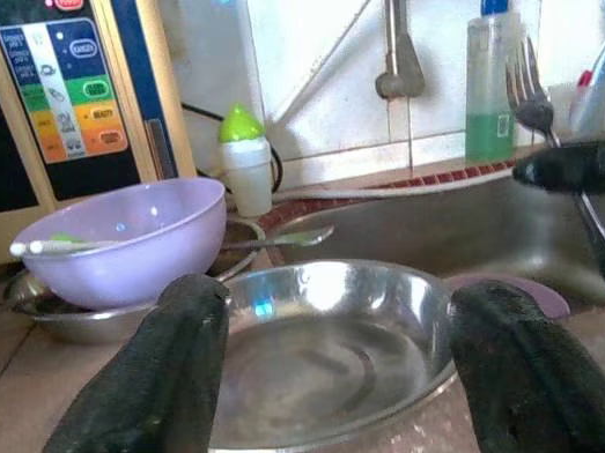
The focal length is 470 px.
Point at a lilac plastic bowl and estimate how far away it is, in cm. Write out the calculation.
Location: (109, 272)
Endpoints: (33, 273), (225, 220)
Apparent size = sqrt((225 - 33)^2 + (273 - 220)^2) = 199 px
Physical size ≈ 12.0 cm
Distance from the camera = focal length * physical size / apparent size = 470 * 12.0 / 199 = 28.3 cm
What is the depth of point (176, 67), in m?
0.517
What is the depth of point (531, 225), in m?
0.579
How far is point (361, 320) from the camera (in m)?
0.268
